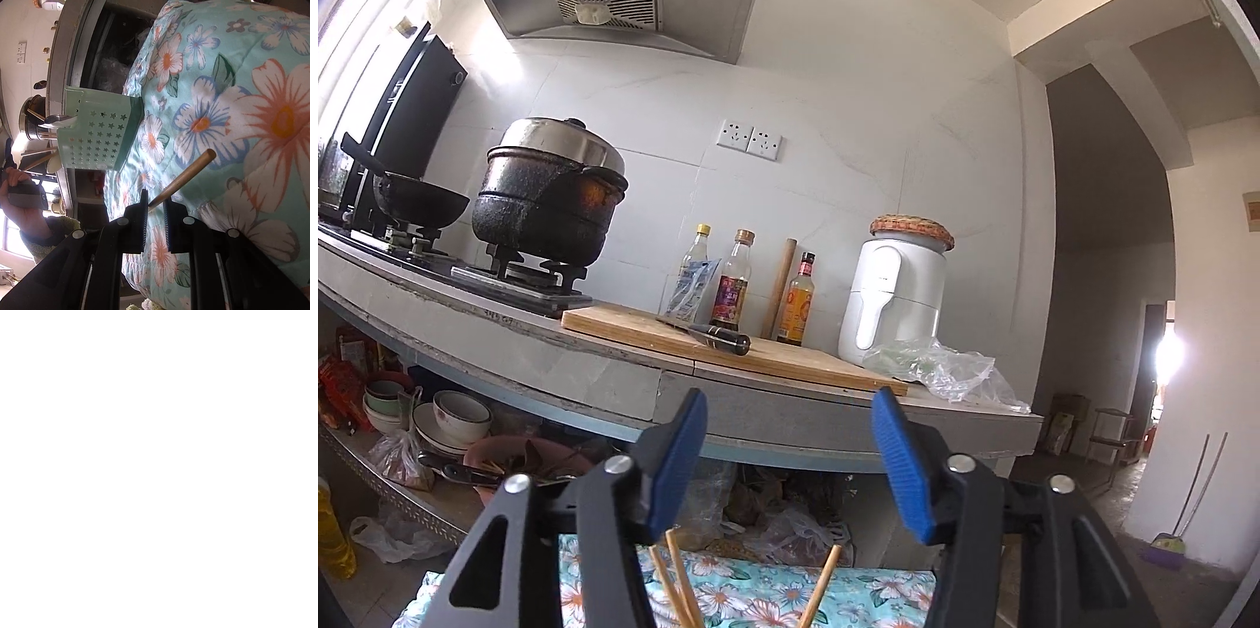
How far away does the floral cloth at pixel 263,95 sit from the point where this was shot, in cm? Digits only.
5.0
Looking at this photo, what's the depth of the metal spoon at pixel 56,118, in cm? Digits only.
18.3
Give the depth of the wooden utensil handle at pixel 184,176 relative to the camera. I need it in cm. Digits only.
7.5
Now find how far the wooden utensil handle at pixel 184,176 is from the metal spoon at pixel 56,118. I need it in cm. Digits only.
21.0
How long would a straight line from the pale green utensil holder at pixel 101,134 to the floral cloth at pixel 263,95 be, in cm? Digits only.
23.2
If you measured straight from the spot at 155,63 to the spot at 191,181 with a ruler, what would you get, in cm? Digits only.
16.3
